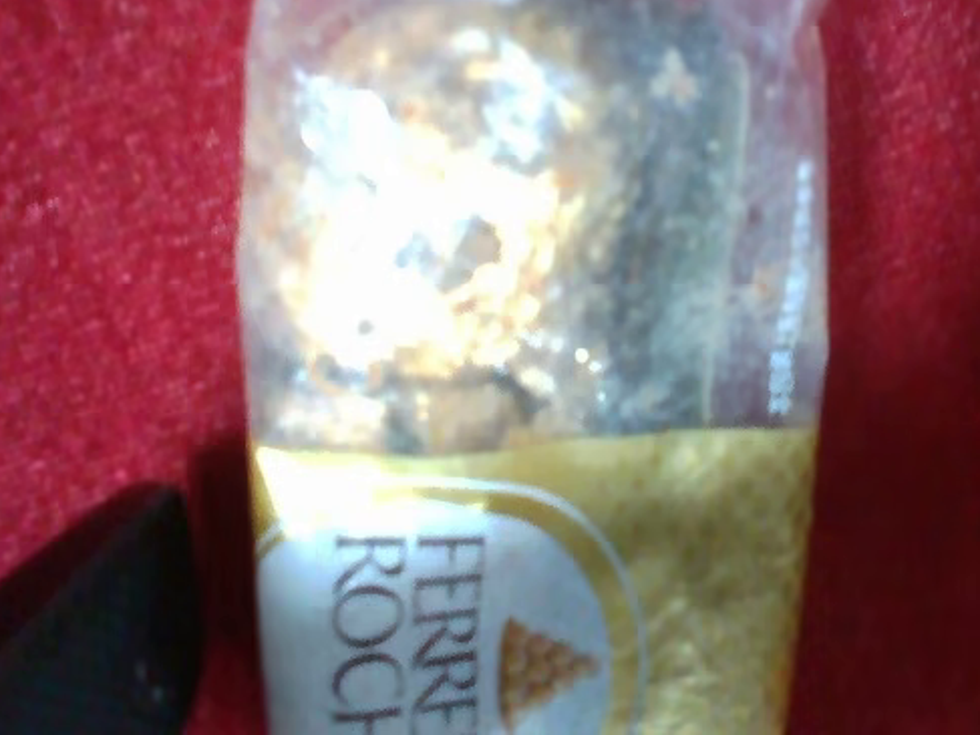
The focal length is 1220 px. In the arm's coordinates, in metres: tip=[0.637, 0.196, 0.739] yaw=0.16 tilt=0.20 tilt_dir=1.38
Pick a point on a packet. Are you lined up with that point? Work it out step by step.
Packet: pixel (530, 232)
Where the gripper would land: (618, 556)
Error right in the image ≈ -0.009 m
Error up in the image ≈ 0.039 m
Image right, in the arm's axes = (cos(yaw), sin(yaw)) = (cos(0.16), sin(0.16)) = (0.987, 0.159)
Image up, in the arm's axes = (-sin(yaw), cos(yaw)) = (-0.159, 0.987)
Move = error right × image right + error up × image up = -0.009 × (0.987, 0.159) + 0.039 × (-0.159, 0.987) = (-0.015, 0.037) m
Goal = tip + move = (0.637, 0.196) + (-0.015, 0.037) = (0.622, 0.233) m
Length of the move = √((-0.015)² + 0.037²) = 0.040 m
Lined up (within 0.02 m)? 0.040 ≥ 0.02, so no
